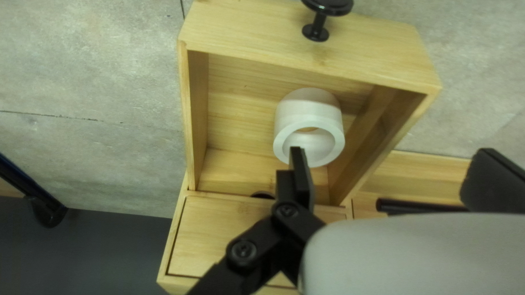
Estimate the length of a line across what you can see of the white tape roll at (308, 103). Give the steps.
Real span ≈ 5.8 cm
Edges: (274, 125), (343, 129)
Span in pixels = sqrt((343 - 274)^2 + (129 - 125)^2) = 69 px
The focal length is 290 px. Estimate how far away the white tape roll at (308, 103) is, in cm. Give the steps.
Depth = focal length * real span / span in pixels = 290 * 5.8 / 69 = 24.4 cm
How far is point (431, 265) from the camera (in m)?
0.068
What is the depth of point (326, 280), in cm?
6.8
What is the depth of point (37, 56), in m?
0.264
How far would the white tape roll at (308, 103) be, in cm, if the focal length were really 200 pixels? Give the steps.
Depth = focal length * real span / span in pixels = 200 * 5.8 / 69 = 16.8 cm
